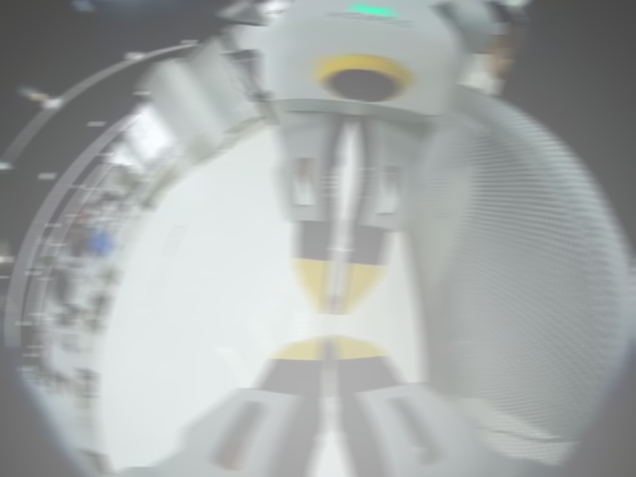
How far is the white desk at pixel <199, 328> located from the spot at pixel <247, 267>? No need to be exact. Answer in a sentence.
The direct distance between the white desk at pixel <199, 328> and the spot at pixel <247, 267> works out to 5 inches.
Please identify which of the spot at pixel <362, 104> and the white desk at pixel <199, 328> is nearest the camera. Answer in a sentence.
Looking at the spot at pixel <362, 104> and the white desk at pixel <199, 328>, what sits nearer the lens is the spot at pixel <362, 104>.
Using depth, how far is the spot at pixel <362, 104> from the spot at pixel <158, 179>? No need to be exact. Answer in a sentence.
The distance of the spot at pixel <362, 104> from the spot at pixel <158, 179> is about 151 inches.
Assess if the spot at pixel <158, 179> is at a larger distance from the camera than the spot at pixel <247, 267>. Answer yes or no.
yes
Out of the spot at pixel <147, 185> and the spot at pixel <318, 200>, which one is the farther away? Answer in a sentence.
As for the spot at pixel <147, 185> and the spot at pixel <318, 200>, the farther away is the spot at pixel <147, 185>.
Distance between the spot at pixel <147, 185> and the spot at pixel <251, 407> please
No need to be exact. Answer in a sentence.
The actual distance between the spot at pixel <147, 185> and the spot at pixel <251, 407> is close to 139 inches.
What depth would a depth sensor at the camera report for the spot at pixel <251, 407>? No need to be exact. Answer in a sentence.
The camera depth at the spot at pixel <251, 407> is 2 inches.
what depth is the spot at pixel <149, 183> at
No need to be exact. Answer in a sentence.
Relative to the camera, the spot at pixel <149, 183> sits at a depth of 90 inches.
